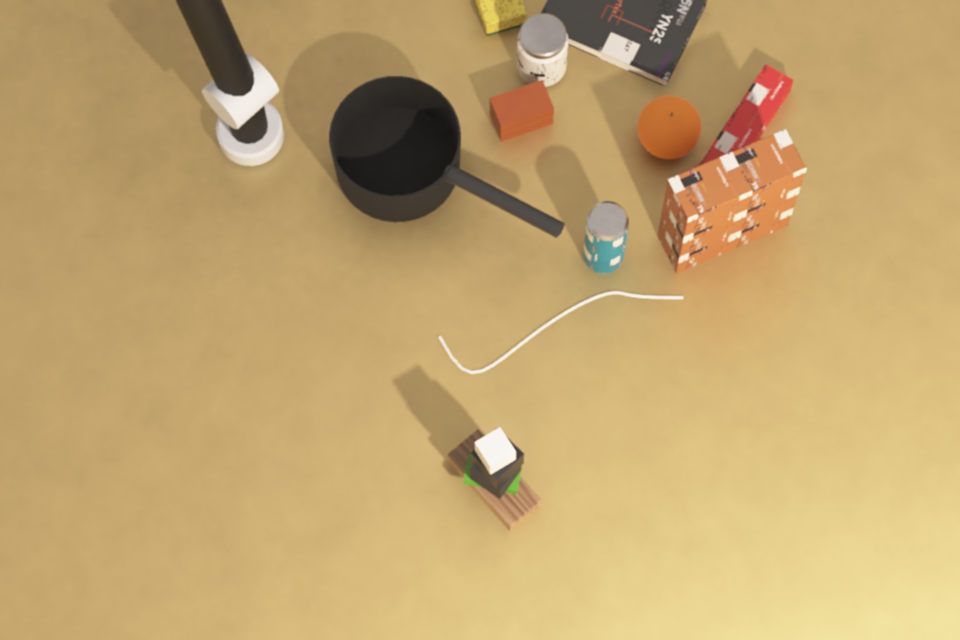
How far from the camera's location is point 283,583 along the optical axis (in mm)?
3086

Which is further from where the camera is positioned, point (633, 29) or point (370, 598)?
point (633, 29)

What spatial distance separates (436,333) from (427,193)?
18.2 cm

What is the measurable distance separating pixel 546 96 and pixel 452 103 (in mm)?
136

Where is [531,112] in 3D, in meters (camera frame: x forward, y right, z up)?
(3.227, 0.067, 0.271)

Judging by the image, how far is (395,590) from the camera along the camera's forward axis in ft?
10.112

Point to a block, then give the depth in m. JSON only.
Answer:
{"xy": [521, 110], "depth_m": 3.228}

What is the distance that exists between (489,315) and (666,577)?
0.410 metres

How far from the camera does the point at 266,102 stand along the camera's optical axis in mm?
3139

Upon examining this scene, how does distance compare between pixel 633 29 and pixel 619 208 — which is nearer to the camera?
pixel 619 208

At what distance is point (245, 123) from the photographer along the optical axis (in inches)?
124.78

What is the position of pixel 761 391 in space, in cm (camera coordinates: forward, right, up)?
(316.2, 36.1, -9.2)

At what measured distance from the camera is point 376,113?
3.280m

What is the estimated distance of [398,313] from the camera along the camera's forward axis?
10.488 feet

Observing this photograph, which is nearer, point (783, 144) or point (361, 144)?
point (783, 144)

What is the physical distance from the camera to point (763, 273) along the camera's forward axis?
3212 millimetres

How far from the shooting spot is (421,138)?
3269 mm

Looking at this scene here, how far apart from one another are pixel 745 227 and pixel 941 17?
1.439 ft
